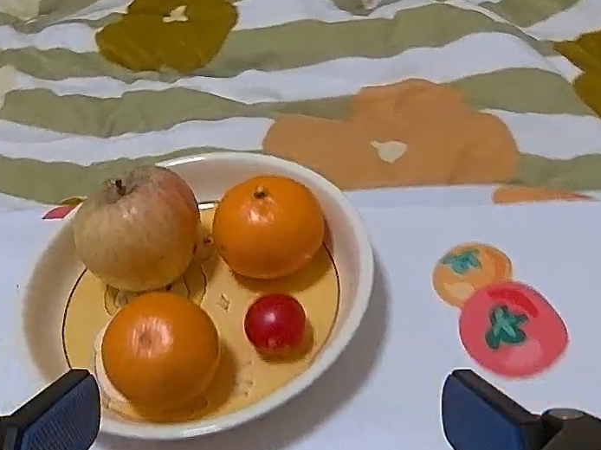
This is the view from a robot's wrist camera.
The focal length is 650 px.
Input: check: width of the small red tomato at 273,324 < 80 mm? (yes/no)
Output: yes
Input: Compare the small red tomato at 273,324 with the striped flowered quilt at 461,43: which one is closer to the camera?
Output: the small red tomato
